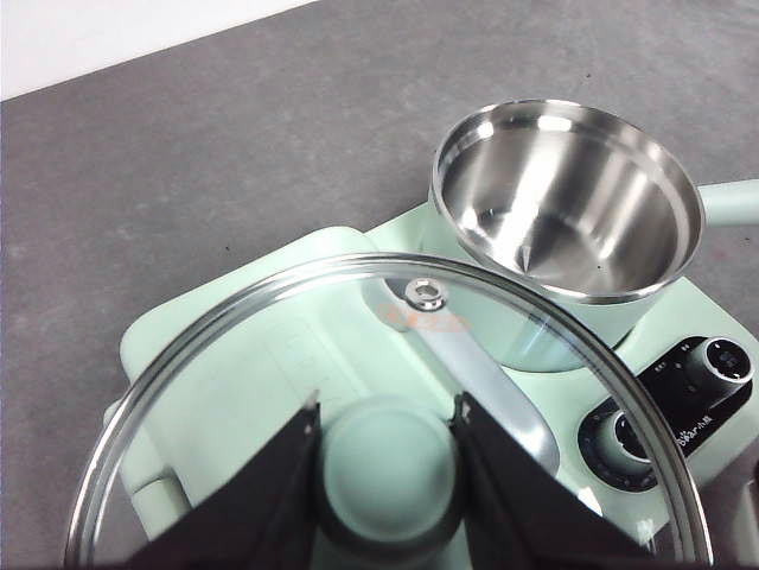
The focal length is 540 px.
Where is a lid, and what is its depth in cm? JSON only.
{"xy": [340, 460], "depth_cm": 10.0}
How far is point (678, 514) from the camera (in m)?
0.151
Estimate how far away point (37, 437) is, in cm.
35.5
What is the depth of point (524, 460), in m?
0.089
